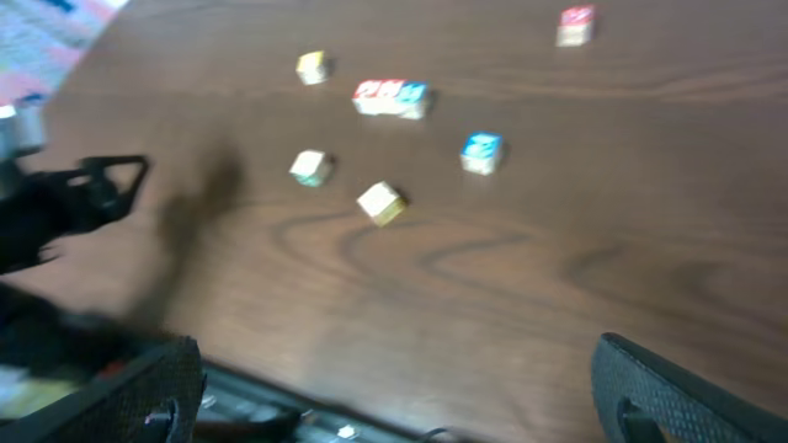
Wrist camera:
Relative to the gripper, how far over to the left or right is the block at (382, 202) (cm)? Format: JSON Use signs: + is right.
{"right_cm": -1.1}

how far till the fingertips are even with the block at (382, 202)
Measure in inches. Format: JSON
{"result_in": 13.0}

